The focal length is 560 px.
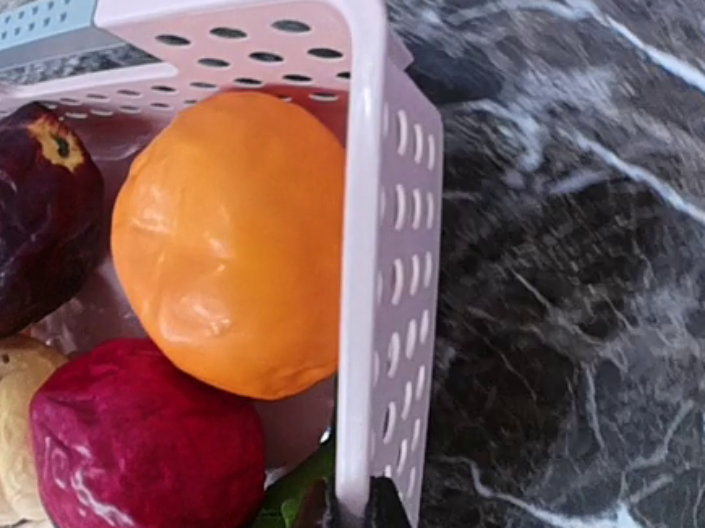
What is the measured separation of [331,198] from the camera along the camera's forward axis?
0.124m

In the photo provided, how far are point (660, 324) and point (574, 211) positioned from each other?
0.162 ft

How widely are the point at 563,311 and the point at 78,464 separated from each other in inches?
6.07

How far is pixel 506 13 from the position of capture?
6.98 inches

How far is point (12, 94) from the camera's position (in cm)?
15.4

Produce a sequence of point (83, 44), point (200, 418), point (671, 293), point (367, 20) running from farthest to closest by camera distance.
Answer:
point (671, 293), point (200, 418), point (83, 44), point (367, 20)

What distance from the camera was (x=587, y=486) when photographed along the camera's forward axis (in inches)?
6.85

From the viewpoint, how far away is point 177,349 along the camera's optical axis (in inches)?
4.97

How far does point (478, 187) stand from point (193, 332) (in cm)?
10.7

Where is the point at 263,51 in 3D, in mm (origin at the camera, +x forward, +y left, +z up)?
(120, 21, 49)

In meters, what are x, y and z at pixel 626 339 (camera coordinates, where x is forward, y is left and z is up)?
(0.171, -0.092, -0.027)

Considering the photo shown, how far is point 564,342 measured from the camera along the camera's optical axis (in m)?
0.176

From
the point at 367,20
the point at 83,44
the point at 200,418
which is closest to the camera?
the point at 367,20

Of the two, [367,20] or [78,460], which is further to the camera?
[78,460]

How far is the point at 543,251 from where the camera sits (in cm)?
17.7

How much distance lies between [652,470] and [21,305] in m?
0.220

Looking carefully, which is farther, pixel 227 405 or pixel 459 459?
pixel 459 459

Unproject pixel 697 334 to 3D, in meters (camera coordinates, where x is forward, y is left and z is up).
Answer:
(0.164, -0.117, -0.026)

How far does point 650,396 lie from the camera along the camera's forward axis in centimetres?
16.8

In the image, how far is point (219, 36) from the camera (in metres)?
0.112

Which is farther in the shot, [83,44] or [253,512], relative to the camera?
[253,512]

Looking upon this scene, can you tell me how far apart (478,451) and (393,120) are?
131mm

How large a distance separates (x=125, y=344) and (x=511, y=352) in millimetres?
122
